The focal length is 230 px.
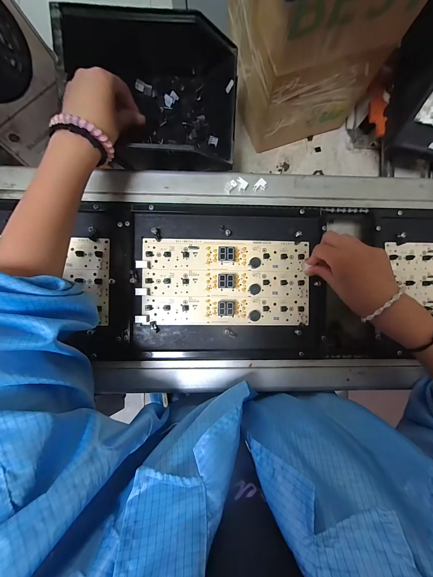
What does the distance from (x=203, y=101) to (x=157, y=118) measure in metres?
0.079

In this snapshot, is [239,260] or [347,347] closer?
[239,260]

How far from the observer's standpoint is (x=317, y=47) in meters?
0.303

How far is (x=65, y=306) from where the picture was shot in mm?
237

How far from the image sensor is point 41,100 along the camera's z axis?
14.39 inches

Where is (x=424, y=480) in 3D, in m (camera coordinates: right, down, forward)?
(0.195, 0.181, 0.195)

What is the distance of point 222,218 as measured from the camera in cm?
36.4

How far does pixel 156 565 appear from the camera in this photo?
139 millimetres

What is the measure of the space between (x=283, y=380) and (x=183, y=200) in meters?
0.316

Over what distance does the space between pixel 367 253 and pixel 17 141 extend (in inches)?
20.33

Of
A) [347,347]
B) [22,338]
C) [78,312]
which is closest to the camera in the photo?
[22,338]

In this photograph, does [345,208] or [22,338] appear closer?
[22,338]

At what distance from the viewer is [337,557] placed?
0.430ft

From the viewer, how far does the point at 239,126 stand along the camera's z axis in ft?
1.618

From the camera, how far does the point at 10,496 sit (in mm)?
157

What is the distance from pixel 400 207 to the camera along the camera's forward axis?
1.182ft

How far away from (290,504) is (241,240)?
0.315 metres

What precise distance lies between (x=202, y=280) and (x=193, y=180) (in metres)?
0.151

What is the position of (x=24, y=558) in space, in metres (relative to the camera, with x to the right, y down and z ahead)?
(-0.115, 0.162, 0.133)

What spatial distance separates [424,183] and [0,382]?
22.79 inches

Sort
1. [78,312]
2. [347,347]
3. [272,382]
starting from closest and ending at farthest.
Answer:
[78,312] < [272,382] < [347,347]

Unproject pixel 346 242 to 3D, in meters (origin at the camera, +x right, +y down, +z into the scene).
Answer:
(0.166, -0.056, 0.291)

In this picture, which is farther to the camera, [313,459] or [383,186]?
[383,186]
